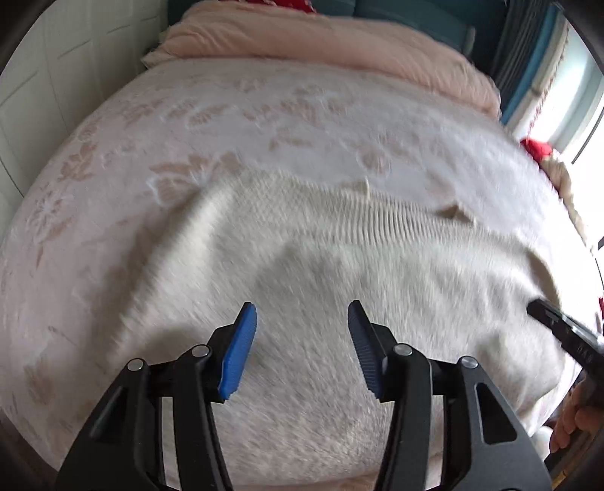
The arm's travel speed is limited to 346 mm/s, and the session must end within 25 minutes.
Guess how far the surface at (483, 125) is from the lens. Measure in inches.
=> 26.2
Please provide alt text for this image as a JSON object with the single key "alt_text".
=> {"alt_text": "A cream knitted garment laid out on a floral bed cover, seen from above an open black gripper."}
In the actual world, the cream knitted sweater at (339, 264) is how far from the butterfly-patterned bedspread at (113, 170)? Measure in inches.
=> 11.9
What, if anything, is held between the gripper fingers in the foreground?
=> Nothing; the fingers are open.
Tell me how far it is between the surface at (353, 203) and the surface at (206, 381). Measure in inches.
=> 8.3
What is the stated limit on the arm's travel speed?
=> The arm's travel speed is limited to 346 mm/s.
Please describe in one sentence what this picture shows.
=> A light knitted garment lies spread on a bed with a pale floral cover and a folded pink duvet at the far end, with black gripper fingers in the foreground and part of another black device beside a hand at the right edge.
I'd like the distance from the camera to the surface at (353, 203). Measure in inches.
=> 9.1
